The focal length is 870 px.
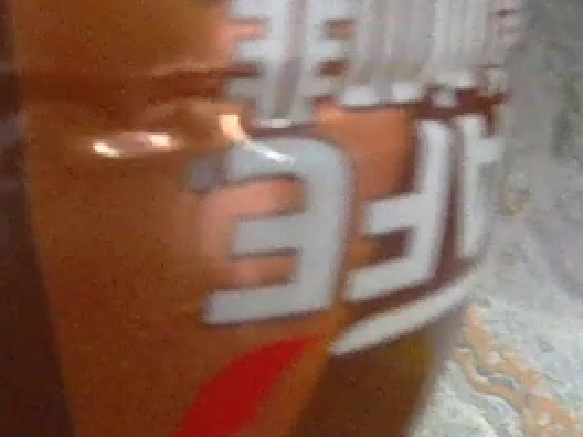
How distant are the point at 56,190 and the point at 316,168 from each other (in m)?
0.013

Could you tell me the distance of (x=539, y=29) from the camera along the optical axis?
0.110 meters

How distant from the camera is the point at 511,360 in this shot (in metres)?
0.115

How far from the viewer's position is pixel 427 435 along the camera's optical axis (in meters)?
0.113

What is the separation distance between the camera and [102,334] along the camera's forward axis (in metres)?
0.042

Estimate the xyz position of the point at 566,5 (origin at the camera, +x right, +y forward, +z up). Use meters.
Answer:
(0.033, 0.110, 0.026)

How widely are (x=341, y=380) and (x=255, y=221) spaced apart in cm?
1.2

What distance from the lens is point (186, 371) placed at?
45 millimetres

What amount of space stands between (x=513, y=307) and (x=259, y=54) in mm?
81

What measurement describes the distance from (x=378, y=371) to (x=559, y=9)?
0.073 m

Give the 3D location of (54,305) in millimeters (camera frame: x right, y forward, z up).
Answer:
(-12, 41, -4)

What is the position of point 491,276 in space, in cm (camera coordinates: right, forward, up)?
(2.5, 11.2, -0.7)

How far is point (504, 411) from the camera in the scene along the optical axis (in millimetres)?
116

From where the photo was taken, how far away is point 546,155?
112mm

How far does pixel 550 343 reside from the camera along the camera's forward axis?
0.381ft

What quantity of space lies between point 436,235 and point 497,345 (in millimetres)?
67

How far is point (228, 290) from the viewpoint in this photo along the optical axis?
44 mm

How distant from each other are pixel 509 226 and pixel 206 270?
0.248ft
